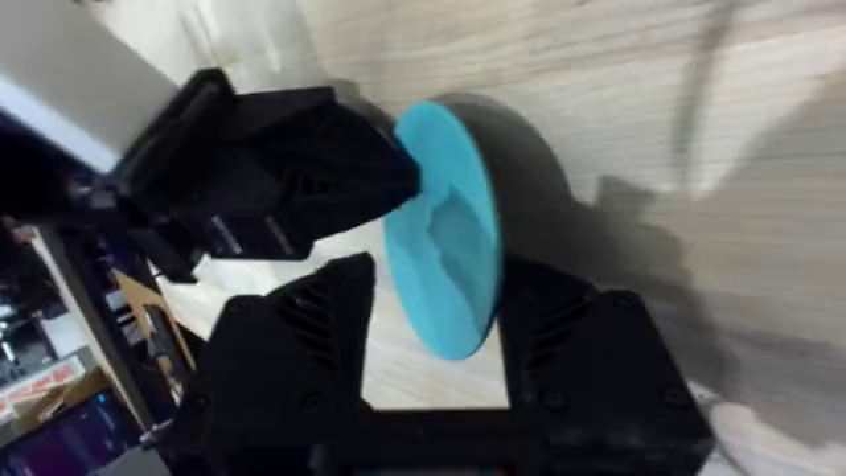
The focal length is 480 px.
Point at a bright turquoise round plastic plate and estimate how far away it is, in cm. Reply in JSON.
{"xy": [442, 229], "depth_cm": 20.3}
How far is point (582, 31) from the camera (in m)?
0.162
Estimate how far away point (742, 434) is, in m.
0.180
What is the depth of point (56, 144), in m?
0.213
